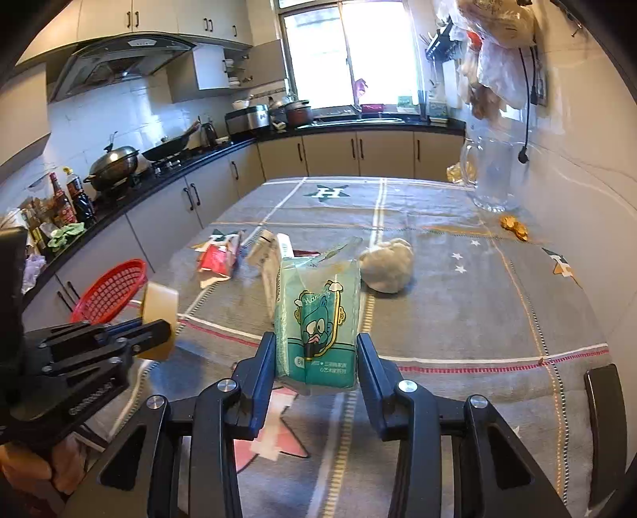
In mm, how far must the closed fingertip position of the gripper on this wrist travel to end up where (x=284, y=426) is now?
90

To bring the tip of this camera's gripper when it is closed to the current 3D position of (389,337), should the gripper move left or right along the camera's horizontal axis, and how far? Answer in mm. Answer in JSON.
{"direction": "right", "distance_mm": 71}

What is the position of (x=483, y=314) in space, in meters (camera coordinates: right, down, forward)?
(0.185, 0.043, 0.217)

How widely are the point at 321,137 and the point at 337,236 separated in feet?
4.456

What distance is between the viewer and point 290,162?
160.5 centimetres

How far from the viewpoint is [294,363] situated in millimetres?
104

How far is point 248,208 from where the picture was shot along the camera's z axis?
1.692 feet

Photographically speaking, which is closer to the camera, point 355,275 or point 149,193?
point 355,275

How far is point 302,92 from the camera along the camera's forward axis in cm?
175.2

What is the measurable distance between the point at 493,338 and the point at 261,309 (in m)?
0.254

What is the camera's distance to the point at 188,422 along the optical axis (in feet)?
0.202

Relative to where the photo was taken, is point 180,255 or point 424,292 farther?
point 180,255

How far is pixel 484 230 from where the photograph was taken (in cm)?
34.1

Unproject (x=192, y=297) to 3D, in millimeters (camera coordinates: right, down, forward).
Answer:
(-165, 31, 301)

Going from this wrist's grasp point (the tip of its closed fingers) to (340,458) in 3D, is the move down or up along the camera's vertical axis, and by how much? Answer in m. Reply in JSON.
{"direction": "down", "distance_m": 0.095}

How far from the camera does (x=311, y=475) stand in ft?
0.426

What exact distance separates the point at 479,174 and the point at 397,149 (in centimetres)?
111.1

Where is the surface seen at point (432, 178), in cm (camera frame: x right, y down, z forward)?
(76.7, -62.4, 136.0)

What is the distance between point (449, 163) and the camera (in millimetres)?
1258

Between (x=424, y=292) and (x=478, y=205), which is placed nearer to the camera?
(x=424, y=292)

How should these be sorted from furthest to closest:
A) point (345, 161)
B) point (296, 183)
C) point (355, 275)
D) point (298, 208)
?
point (345, 161)
point (296, 183)
point (298, 208)
point (355, 275)

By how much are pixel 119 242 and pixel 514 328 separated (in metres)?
1.146

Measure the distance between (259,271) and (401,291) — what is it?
0.186m

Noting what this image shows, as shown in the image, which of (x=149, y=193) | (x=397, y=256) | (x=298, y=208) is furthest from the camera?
(x=149, y=193)

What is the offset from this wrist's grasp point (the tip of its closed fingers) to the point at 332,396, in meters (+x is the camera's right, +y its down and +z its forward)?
(0.013, 0.059, 0.045)

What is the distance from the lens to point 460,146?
1.168m

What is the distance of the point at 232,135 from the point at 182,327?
1.780 meters
